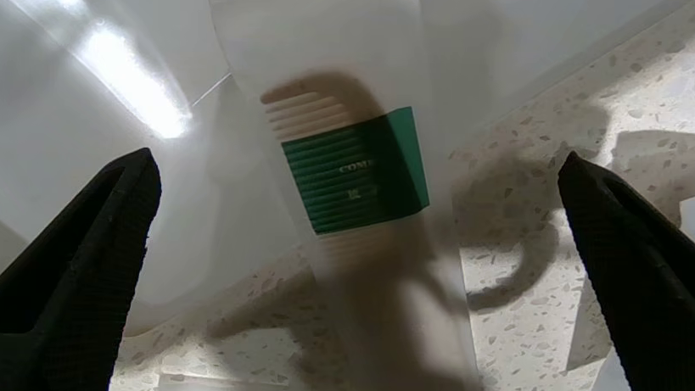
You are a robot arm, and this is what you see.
From where this photo was taken, how far away is the comb packet located at [357, 177]?
Options: 0.905 metres | 0.126 metres | 0.469 metres | 0.243 metres

0.126 metres

distance from camera to point [647, 69]?
Options: 0.125 metres | 0.264 metres

0.125 metres

Quick one: depth of point [602, 261]?
Options: 0.181 metres | 0.111 metres | 0.294 metres | 0.478 metres

0.111 metres

Is distance camera to point [253, 375] smaller than 0.2 metres?
Options: No | Yes

Yes

Is point [582, 362] nearer the camera than point [532, 209], or is it the reverse?
Options: point [582, 362] | point [532, 209]

point [532, 209]

Need depth of point [75, 285] from the camera.
Options: 0.085 metres | 0.201 metres | 0.130 metres

0.085 metres

What depth does the camera see point [127, 87] at?
Options: 0.352 metres | 0.237 metres

0.237 metres

